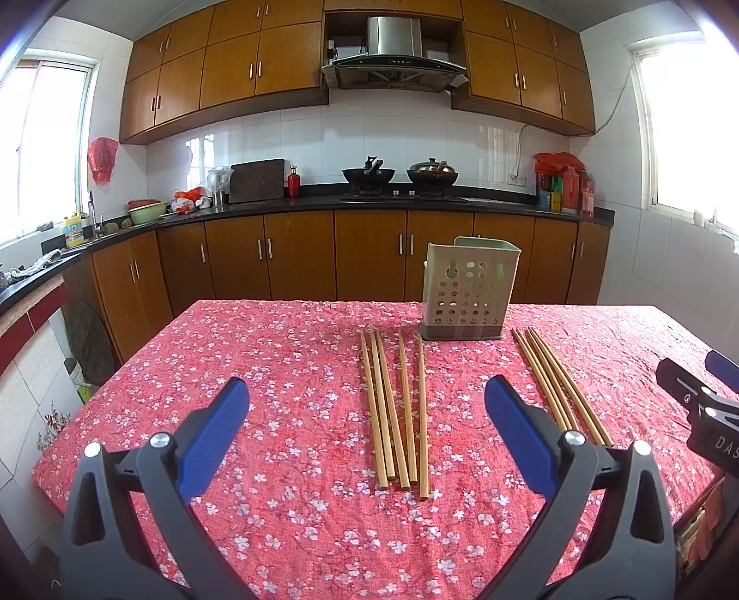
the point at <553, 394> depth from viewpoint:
11 inches
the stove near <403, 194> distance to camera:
63 inches
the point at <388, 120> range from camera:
68 inches
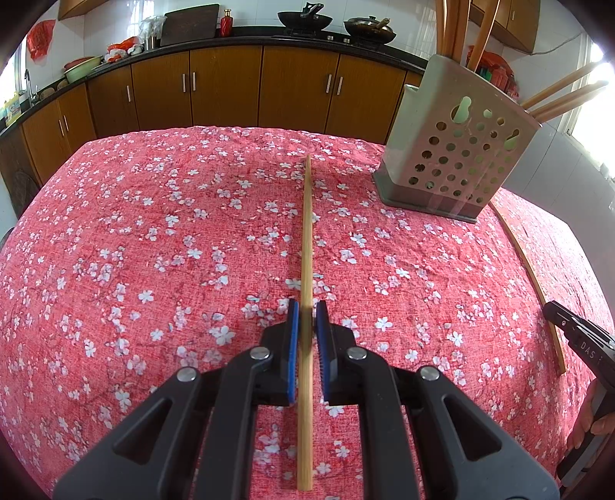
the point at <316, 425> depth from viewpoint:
4 inches
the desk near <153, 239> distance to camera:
6 inches
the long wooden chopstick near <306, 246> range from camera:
6 inches
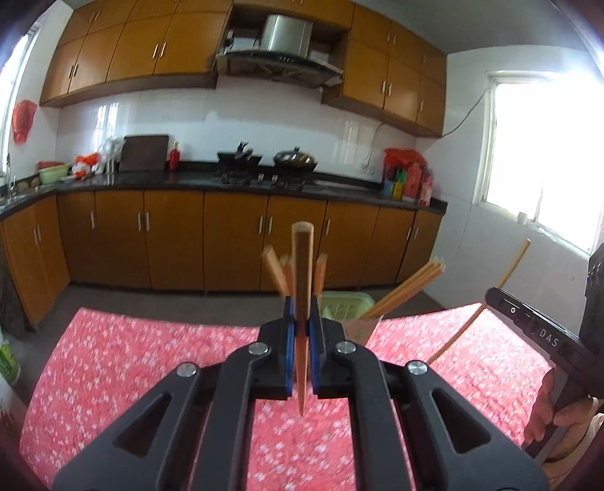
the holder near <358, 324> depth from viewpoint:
12 inches
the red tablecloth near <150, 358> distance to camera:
12 inches
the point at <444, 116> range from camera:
66 inches
